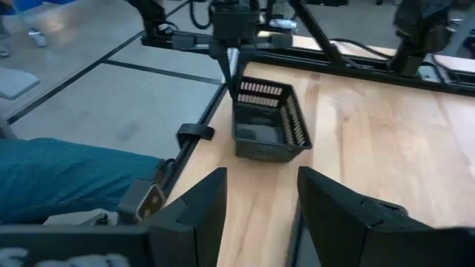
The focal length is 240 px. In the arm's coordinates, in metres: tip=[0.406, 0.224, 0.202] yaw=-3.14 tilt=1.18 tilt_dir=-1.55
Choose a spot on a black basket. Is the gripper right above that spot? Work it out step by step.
Black basket: at (256, 116)
Going straight down, the gripper lands: below the picture
Error right in the picture: about 0.009 m
Error up in the picture: about 0.270 m
Picture right, in the arm's axes = (cos(yaw), sin(yaw)) = (cos(-3.14), sin(-3.14)) = (-1.000, -0.002)
Picture up, in the arm's axes = (-sin(yaw), cos(yaw)) = (0.002, -1.000)
Move = error right * picture right + error up * picture up = 0.009 * (-1.000, -0.002) + 0.270 * (0.002, -1.000) = (-0.008, -0.270) m
Goal = tip + move = (0.406, 0.224) + (-0.008, -0.270) = (0.398, -0.046) m
Length of the move = sqrt((-0.008)^2 + (-0.270)^2) = 0.270 m
Lined up (within 0.02 m)? 0.270 >= 0.02, so no
